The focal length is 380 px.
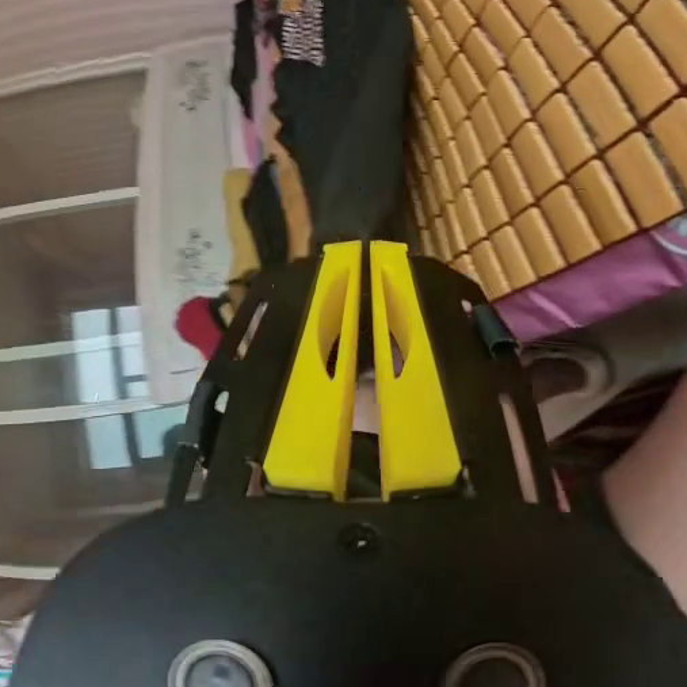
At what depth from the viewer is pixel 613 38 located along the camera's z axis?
9.1 centimetres

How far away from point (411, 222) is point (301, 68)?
0.364 metres

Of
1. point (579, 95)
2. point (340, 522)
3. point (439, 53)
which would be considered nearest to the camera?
point (340, 522)

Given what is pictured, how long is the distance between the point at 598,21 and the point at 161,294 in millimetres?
1470

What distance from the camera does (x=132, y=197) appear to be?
55.48 inches

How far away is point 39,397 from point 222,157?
1.277m

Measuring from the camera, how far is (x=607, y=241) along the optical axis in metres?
0.134

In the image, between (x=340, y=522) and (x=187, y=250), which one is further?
(x=187, y=250)

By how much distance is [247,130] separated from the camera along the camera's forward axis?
4.558 feet

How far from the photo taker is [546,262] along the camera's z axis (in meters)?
0.170

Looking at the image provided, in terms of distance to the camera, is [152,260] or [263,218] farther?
[152,260]

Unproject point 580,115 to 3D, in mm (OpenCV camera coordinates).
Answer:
(103, -91, 122)

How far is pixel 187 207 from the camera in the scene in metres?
1.371

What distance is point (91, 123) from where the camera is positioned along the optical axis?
1.518m

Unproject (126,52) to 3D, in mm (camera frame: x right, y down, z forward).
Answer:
(-1225, -1469, 1436)

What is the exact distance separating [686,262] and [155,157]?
5.766 ft

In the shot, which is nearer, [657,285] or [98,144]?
[657,285]

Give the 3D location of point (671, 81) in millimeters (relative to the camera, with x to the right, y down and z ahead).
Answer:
(117, -83, 79)

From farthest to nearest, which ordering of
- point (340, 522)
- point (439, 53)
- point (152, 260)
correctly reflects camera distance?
point (152, 260), point (439, 53), point (340, 522)

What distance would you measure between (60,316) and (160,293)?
534mm

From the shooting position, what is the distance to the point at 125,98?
5.058 feet

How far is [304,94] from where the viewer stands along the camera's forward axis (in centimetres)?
47.0

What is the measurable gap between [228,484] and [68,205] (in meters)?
1.871
